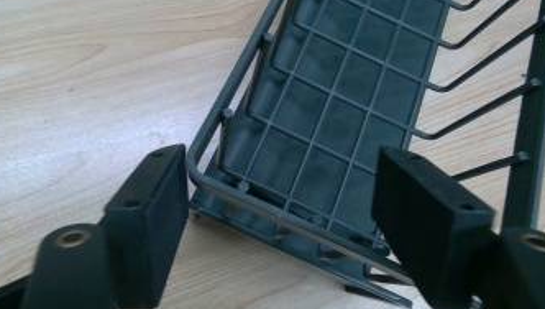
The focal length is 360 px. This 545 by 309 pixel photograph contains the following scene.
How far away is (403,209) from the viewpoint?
0.090 metres

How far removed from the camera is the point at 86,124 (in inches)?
7.26

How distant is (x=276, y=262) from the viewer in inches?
7.28

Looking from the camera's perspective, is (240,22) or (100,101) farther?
(240,22)

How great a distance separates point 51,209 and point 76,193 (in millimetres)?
14

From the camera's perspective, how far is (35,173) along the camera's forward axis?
17.2 centimetres

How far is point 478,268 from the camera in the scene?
0.246ft

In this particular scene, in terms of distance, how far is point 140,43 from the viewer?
0.204 meters

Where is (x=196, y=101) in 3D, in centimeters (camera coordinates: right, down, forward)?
(-4.4, -3.0, 20.1)

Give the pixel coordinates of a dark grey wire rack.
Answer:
(358, 94)

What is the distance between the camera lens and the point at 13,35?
0.190m

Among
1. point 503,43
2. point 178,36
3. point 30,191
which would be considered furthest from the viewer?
point 503,43

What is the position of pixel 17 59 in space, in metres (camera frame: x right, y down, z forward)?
(-0.142, -0.052, 0.186)

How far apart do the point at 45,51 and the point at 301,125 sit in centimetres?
15.0

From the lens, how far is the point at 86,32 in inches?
7.85

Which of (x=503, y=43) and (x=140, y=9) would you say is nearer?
(x=140, y=9)

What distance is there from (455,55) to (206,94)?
0.556ft

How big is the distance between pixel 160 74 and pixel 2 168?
94 millimetres
